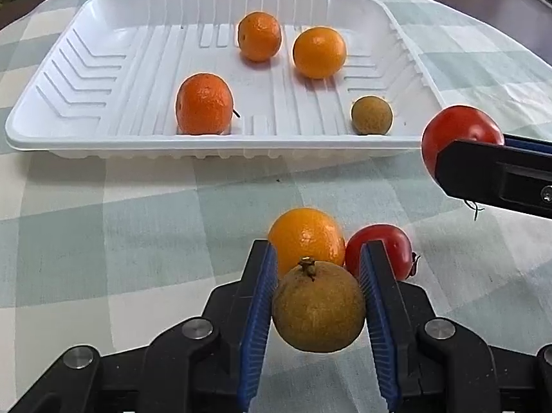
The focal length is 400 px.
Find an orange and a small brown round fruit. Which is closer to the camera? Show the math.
Orange: at (320, 49), depth ≈ 27.4 cm
Small brown round fruit: at (316, 302), depth ≈ 9.8 cm
Depths: 9.8 < 27.4
Closer: small brown round fruit
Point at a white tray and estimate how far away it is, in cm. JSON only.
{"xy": [102, 93], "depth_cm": 25.6}
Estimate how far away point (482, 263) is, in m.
0.201
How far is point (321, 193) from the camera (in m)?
0.220
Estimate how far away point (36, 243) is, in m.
0.169
